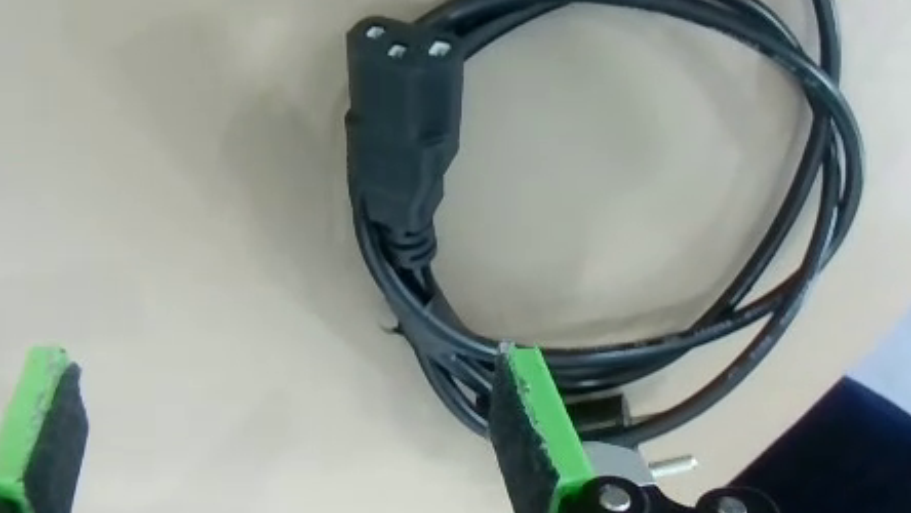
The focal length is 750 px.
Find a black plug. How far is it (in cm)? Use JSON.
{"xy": [405, 68], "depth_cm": 13.8}
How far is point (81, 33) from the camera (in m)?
0.147
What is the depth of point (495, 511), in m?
0.246
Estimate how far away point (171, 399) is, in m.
0.187
